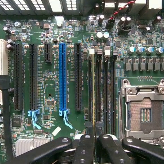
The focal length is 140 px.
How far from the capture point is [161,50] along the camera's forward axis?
7.43 inches

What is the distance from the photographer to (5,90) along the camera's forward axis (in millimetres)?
176

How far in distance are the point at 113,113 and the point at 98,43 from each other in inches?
3.99

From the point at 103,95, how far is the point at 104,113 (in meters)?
0.03

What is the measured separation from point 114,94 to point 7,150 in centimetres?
16.8

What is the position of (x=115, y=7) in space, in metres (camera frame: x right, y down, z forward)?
(0.046, -0.101, 0.184)

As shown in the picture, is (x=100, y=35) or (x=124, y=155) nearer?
(x=124, y=155)

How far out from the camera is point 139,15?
19.3cm

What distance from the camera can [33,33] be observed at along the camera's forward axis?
7.68 inches

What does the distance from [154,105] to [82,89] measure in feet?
0.35

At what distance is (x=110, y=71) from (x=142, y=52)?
0.183 feet

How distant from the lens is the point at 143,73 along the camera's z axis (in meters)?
0.20

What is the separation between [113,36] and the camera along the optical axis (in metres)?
0.20

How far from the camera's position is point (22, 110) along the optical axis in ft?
0.64

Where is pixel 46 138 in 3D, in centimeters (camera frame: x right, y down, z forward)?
(-5.0, 8.0, 19.1)

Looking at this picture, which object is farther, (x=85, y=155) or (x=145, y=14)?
(x=145, y=14)

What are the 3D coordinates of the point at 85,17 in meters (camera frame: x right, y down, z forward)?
(0.006, -0.093, 0.196)

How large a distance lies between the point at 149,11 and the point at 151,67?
7.4 cm

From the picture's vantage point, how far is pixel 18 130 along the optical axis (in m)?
0.19

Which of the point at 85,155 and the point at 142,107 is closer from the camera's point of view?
the point at 85,155

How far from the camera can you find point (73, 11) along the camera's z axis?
186 mm
